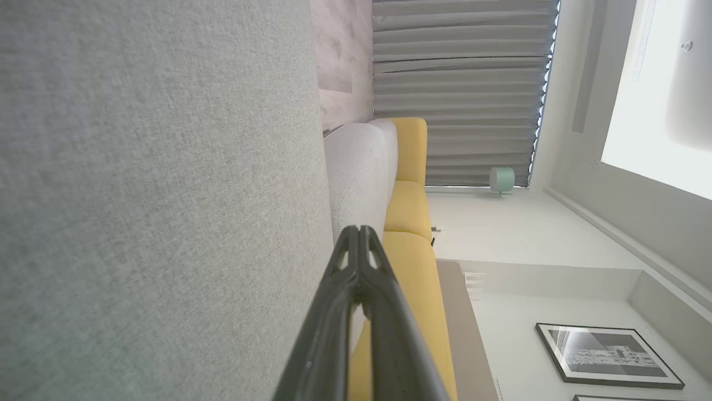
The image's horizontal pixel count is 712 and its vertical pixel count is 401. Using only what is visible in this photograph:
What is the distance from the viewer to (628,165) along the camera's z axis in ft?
7.50

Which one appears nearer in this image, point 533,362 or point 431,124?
point 533,362

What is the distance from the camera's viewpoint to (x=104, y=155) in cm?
9.4

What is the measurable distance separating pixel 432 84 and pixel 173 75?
12.100ft

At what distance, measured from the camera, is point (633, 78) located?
7.273ft

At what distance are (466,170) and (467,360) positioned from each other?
112.79 inches

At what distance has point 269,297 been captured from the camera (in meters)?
0.20

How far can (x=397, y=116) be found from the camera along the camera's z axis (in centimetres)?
352.7

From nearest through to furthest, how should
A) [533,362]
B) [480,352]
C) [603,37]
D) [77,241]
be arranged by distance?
[77,241] → [480,352] → [533,362] → [603,37]

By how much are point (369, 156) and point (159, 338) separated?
0.95 meters

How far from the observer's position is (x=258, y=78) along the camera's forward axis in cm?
19.0

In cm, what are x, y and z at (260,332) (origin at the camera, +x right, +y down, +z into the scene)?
(-7.0, 8.7, 19.4)

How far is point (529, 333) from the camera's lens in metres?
1.67

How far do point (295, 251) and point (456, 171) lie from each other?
3726mm

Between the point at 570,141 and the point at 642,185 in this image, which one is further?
the point at 570,141

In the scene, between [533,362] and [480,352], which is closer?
[480,352]

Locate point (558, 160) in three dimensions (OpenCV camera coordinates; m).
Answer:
(2.466, -0.631, 3.268)

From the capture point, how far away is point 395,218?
6.381 feet

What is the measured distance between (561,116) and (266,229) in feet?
13.08

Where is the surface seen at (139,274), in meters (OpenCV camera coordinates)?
(-0.089, 0.026, 0.108)

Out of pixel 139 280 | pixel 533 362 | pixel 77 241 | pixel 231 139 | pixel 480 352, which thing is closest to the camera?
pixel 77 241

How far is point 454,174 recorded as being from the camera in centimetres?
367.8

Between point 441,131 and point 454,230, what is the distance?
1.61 meters
